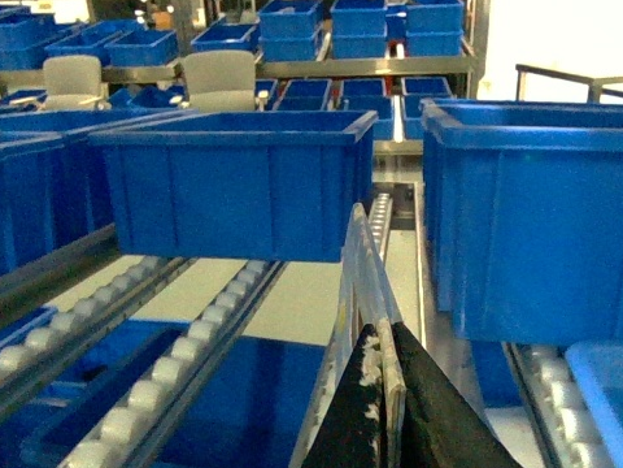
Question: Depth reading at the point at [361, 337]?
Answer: ~3.5 inches

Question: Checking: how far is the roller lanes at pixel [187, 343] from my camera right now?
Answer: ~19.1 inches

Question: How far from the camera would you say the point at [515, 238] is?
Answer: ~15.1 inches

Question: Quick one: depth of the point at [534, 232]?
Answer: ~15.0 inches

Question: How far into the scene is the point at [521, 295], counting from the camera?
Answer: ~15.6 inches

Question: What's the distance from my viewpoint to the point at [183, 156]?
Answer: ~26.3 inches

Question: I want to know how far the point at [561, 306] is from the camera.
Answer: ~15.5 inches

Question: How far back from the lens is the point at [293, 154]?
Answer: ~25.3 inches

